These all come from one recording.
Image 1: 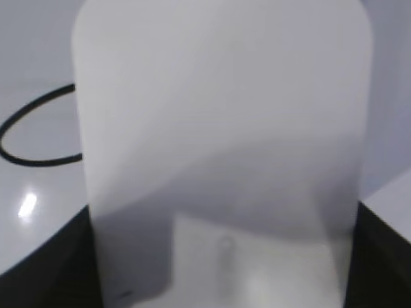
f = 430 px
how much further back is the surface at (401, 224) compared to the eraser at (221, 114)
about 2.2 inches
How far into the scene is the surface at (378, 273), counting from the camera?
about 3.4 inches
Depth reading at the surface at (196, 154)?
about 3.6 inches
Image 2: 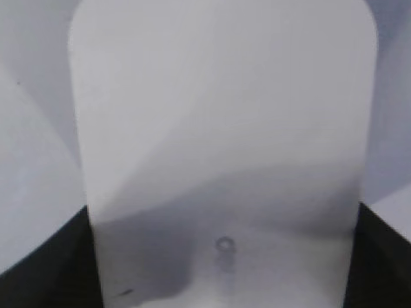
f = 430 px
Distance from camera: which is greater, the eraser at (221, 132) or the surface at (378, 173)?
the surface at (378, 173)
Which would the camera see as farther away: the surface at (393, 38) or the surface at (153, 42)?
the surface at (393, 38)
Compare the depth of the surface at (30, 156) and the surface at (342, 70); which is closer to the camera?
the surface at (342, 70)
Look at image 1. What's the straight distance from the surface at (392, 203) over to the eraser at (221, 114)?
about 3.2 inches
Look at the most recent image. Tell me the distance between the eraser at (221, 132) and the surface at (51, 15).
about 2.4 inches
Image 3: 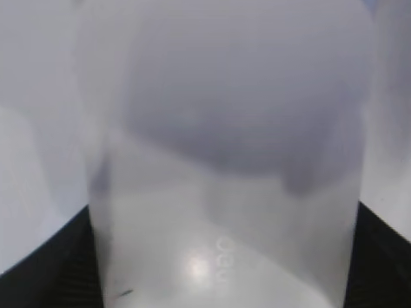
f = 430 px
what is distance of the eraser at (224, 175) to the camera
about 3.7 inches
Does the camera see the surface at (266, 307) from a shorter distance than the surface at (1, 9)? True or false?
true
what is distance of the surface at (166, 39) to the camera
about 3.3 inches
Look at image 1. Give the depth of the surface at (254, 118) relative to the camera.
about 3.4 inches
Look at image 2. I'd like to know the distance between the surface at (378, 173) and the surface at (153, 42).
about 3.5 inches
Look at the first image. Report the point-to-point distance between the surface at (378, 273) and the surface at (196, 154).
about 1.7 inches
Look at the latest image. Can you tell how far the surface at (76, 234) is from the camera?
about 3.8 inches
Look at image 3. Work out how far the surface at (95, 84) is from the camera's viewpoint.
about 3.4 inches
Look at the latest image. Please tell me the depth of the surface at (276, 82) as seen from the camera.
about 3.4 inches
